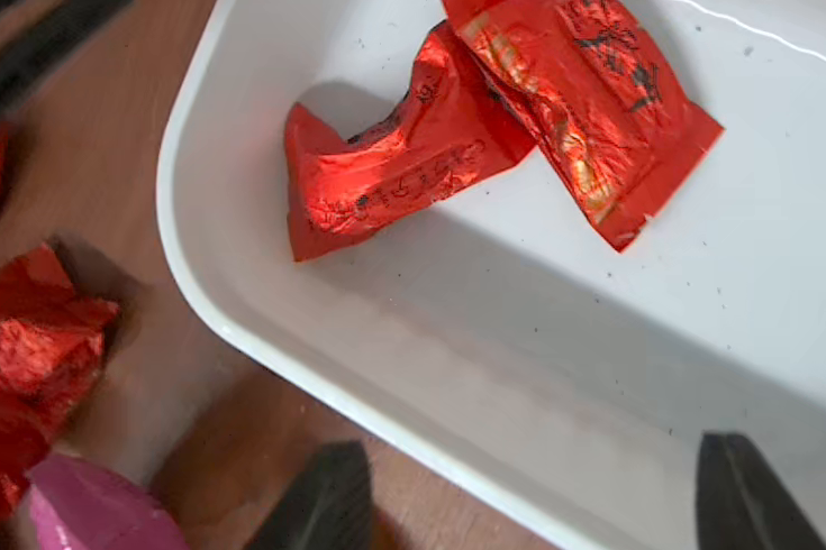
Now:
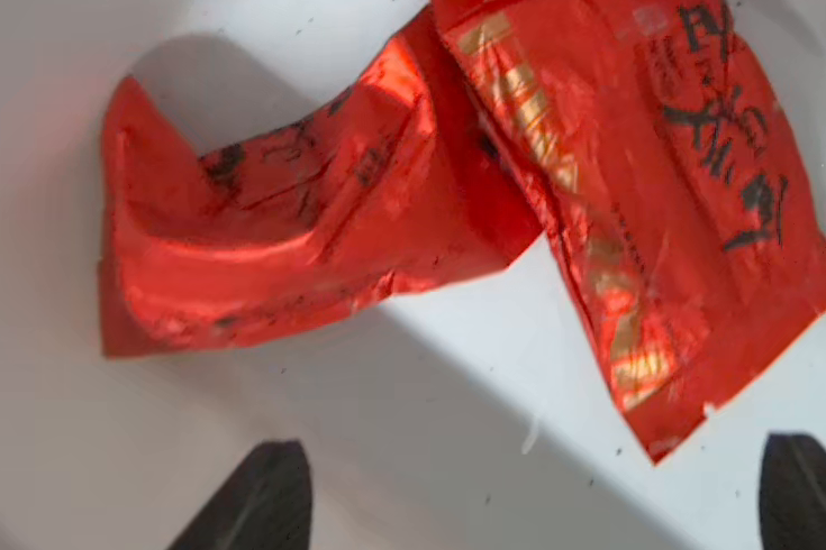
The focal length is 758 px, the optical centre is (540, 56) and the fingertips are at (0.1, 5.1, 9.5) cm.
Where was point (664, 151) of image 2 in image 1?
[581, 60]
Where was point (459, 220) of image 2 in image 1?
[481, 128]
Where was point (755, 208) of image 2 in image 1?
[641, 83]
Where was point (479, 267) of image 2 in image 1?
[499, 164]
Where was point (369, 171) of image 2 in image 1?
[425, 96]
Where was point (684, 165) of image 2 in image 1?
[595, 66]
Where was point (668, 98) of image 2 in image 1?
[578, 33]
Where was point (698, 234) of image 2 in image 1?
[611, 104]
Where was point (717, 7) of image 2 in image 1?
out of view
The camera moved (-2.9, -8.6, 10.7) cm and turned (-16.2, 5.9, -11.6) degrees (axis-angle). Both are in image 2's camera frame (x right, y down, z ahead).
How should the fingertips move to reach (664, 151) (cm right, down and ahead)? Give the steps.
In image 1: (581, 60)
Lens distortion: small
Corrected for the turn = (581, 60) rotated by (16.2, -5.9, 11.6) degrees = (524, -158)
Disparity in y = -158 - 151 = -309 px
Pixels from centre = -158 - 56 = -214 px
Depth = (focal length * move down - pixels from centre * move ahead) / disparity = (758 * (-8.6) - (-214) * 10.7) / (-309) = (-6518.8 - (-2289.8)) / (-309) = -4229 / (-309) = 13.7 cm
Right of the camera = (x - centre x) * depth / focal length = (664 - 540) * 13.7 / 758 = 2.2 cm
Down from the camera = (y - centre y) * depth / focal length = (151 - 56) * 13.7 / 758 = 1.7 cm
Offset = (right, down, depth) - fingertips = (2.2, 1.7, 13.7) - (0.1, 5.1, 9.5) = (2.1, -3.4, 4.2) cm
If I closed now, would that point be between the fingertips? no
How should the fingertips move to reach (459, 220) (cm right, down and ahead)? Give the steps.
In image 1: (481, 128)
Lens distortion: small
Corrected for the turn = (481, 128) rotated by (16.2, -5.9, 11.6) degrees = (408, -109)
Disparity in y = -109 - 220 = -329 px
Pixels from centre = -109 - 56 = -165 px
Depth = (focal length * move down - pixels from centre * move ahead) / disparity = (758 * (-8.6) - (-165) * 10.7) / (-329) = (-6518.8 - (-1765.5)) / (-329) = -4753.3 / (-329) = 14.4 cm
Right of the camera: about -1.5 cm
Down from the camera: about 2.9 cm
Offset = (right, down, depth) - fingertips = (-1.5, 2.9, 14.4) - (0.1, 5.1, 9.5) = (-1.6, -2.2, 4.9) cm
If I closed now, would that point be between the fingertips? no
